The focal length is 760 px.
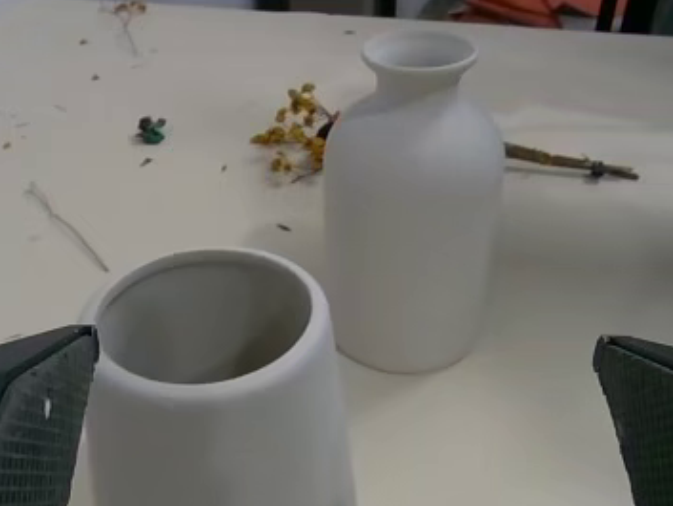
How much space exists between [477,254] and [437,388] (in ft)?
0.196

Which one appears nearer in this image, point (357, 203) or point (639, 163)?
point (357, 203)

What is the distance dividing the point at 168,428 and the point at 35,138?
0.450m

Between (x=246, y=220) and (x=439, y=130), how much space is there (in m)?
0.178

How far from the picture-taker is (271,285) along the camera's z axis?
19.4cm

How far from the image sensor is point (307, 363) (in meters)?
0.161

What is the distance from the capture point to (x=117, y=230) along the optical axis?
0.432m

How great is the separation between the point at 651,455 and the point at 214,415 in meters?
0.087

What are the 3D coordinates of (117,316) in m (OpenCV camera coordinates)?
(-0.053, 0.015, 0.179)

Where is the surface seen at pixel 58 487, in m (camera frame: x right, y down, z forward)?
(-0.032, 0.027, 0.084)

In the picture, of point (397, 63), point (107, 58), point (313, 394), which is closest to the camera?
point (313, 394)

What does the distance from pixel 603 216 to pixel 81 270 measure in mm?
294

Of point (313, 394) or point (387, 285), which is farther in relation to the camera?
point (387, 285)

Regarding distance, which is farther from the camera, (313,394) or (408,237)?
(408,237)

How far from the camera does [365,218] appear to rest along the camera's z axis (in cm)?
30.0

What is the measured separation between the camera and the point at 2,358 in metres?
0.081

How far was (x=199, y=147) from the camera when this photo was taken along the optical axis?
52.0cm

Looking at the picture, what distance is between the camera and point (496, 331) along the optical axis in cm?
35.5

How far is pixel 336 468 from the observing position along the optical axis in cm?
17.7

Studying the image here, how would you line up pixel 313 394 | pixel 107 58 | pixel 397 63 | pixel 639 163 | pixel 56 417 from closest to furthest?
pixel 56 417 < pixel 313 394 < pixel 397 63 < pixel 639 163 < pixel 107 58

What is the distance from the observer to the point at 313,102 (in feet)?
1.846

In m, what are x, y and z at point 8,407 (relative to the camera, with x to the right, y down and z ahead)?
(-0.032, 0.015, 0.070)

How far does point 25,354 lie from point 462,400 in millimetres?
255
